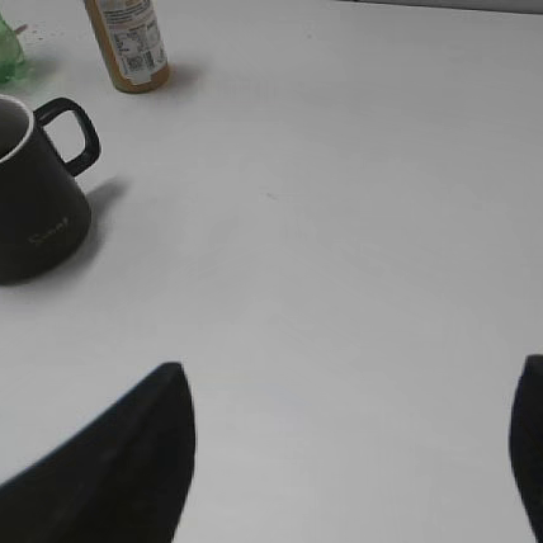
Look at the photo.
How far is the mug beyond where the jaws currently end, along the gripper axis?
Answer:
26.1 cm
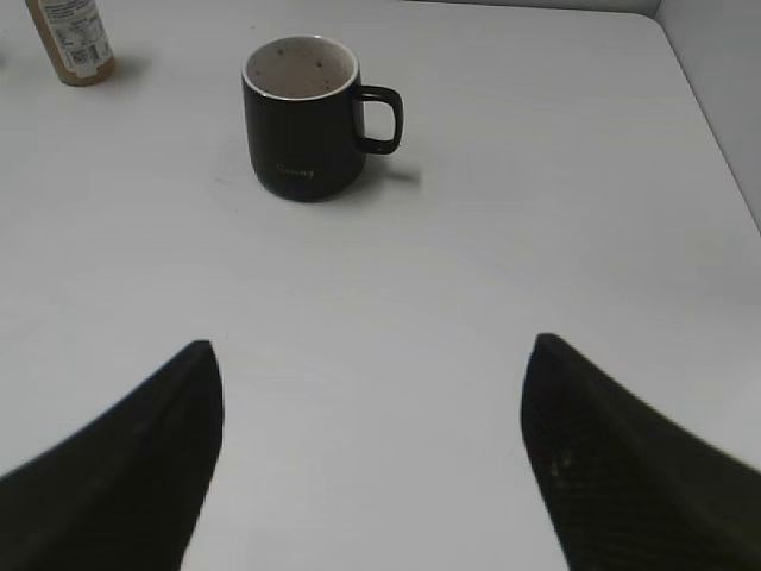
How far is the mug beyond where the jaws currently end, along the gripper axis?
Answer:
30.4 cm
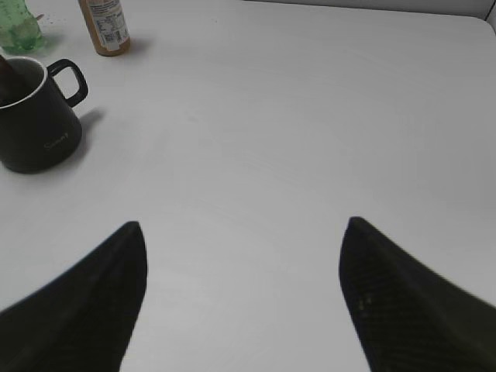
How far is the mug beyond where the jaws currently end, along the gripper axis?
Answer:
26.1 cm
